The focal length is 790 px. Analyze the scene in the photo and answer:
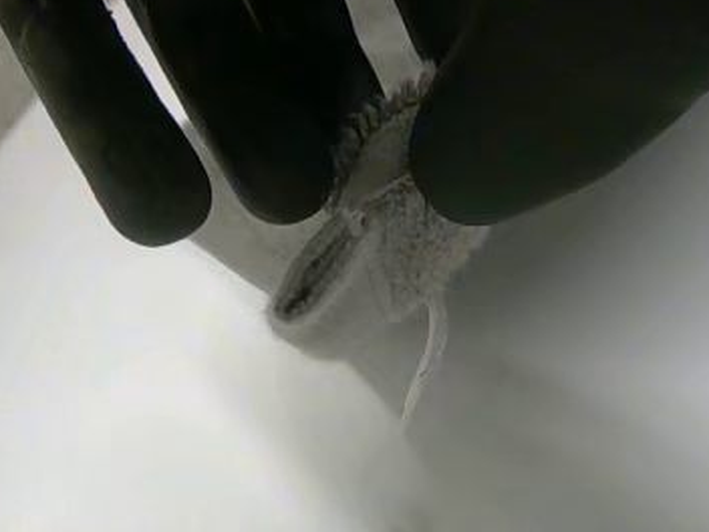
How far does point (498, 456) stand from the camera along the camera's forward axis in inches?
9.31

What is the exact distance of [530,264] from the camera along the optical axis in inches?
10.45

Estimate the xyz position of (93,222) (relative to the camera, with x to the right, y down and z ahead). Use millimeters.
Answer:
(-158, -27, 483)

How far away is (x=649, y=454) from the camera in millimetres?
211

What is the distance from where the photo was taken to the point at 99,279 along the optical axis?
17.29 inches

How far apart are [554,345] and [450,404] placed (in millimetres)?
39

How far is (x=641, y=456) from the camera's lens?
212mm

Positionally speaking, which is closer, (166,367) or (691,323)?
(691,323)

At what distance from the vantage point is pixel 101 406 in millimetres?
373

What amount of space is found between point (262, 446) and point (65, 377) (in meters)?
0.158

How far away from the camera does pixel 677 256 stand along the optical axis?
0.235 metres

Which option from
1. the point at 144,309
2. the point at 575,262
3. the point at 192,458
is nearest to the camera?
the point at 575,262

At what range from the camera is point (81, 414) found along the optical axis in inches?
14.97

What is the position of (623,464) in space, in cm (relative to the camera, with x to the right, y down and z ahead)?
(7.3, 5.3, 21.4)

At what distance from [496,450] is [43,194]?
16.77 inches

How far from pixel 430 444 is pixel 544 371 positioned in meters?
0.043

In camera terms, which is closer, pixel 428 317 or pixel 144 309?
pixel 428 317

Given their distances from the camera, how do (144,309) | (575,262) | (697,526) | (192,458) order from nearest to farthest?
1. (697,526)
2. (575,262)
3. (192,458)
4. (144,309)

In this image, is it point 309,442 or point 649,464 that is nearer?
point 649,464

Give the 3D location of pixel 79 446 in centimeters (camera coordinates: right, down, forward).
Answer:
(-12.6, 8.2, 36.8)

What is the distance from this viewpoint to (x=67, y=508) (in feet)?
1.145

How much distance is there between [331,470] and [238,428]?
2.09 inches

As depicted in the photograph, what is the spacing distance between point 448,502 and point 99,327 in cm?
23.9
